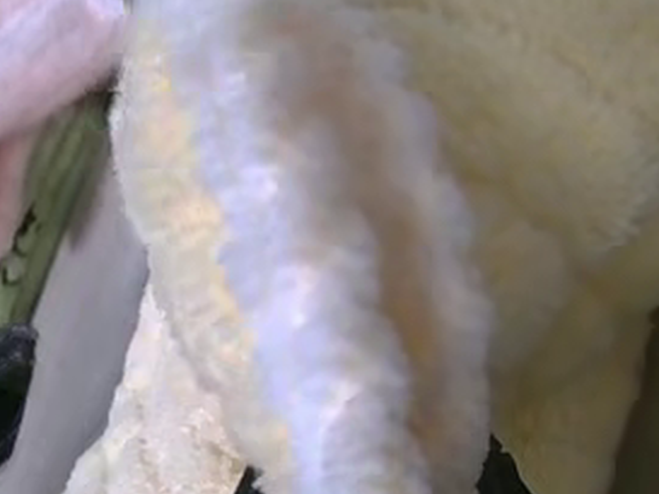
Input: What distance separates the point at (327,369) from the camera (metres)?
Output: Roughly 0.062 metres.
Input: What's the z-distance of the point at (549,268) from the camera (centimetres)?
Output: Roughly 9.3 centimetres.
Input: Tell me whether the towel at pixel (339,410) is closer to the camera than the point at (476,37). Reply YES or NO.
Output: YES.
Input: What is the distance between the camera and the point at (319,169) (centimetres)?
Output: Roughly 6.6 centimetres.
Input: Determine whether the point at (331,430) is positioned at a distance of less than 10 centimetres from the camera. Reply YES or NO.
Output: YES.
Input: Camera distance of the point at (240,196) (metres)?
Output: Roughly 0.067 metres.
